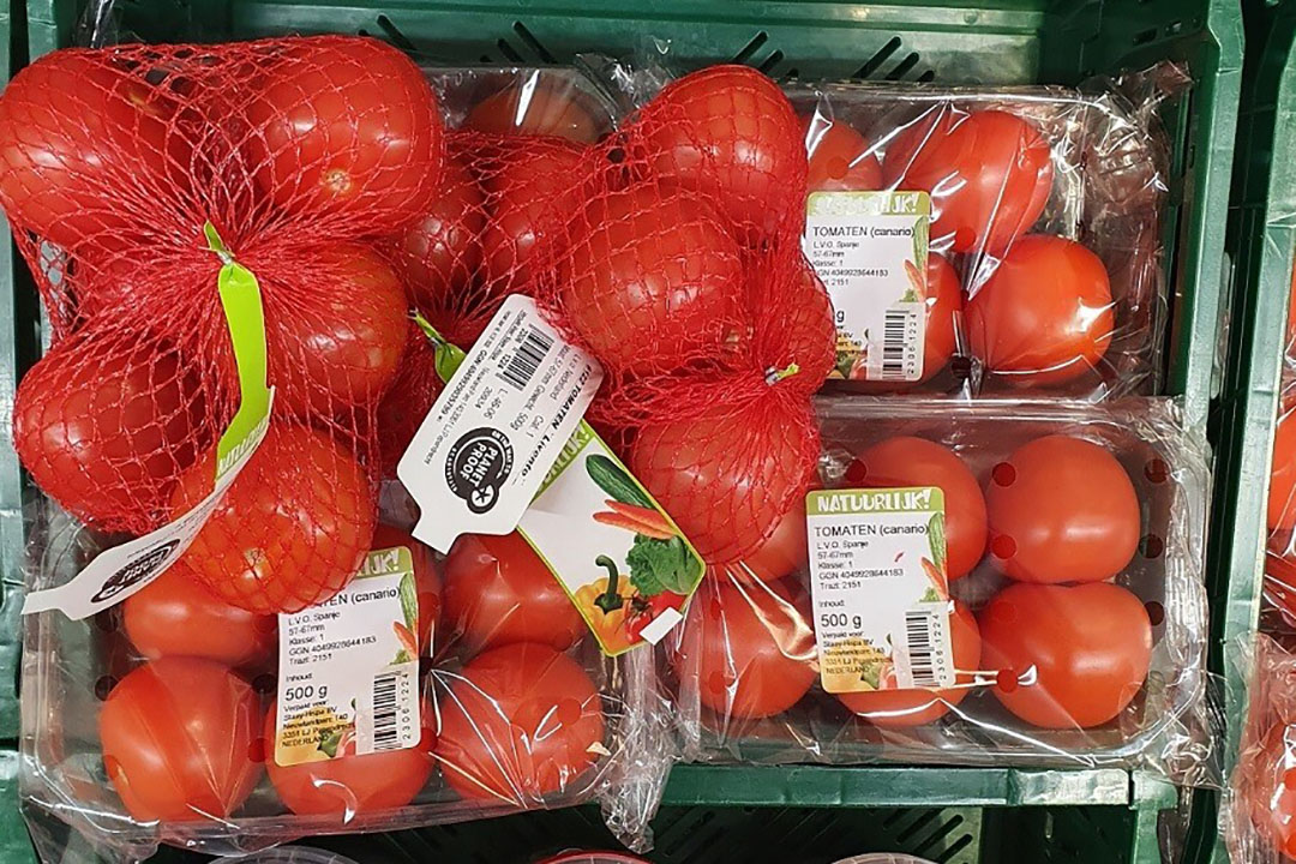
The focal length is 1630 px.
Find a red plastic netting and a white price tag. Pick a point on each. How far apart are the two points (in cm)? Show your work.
Red plastic netting: pixel (701, 304), depth ≈ 56.8 cm
White price tag: pixel (498, 427), depth ≈ 56.0 cm
Difference in the image plane ≈ 8.3 cm
Depth difference = 56.8 - 56.0 = 0.8 cm
Total distance = √(difference in the image plane² + depth difference²) = √(8.3² + 0.8²) = 8.3 cm
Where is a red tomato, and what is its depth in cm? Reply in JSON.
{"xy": [280, 522], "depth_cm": 55.4}
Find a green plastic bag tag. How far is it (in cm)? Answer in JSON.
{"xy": [232, 460], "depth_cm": 53.4}
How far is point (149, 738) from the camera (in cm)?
58.6
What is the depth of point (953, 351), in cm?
68.7
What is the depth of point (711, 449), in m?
0.58
